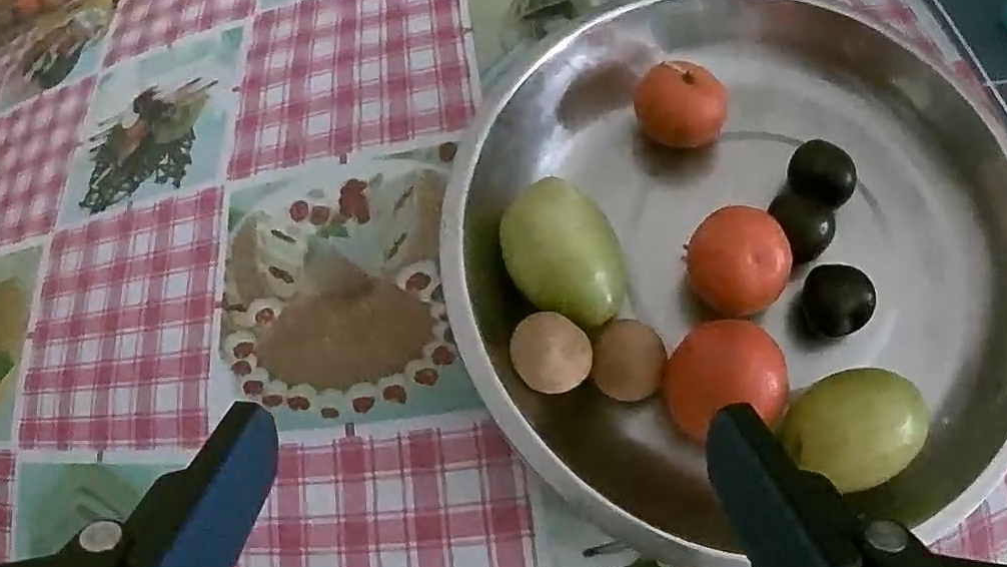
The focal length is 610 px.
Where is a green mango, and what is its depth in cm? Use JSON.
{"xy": [560, 245], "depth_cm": 19.2}
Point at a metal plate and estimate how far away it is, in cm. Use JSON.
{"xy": [943, 218], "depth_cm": 20.1}
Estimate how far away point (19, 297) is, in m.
0.266
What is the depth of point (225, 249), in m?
0.255
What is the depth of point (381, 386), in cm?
21.5
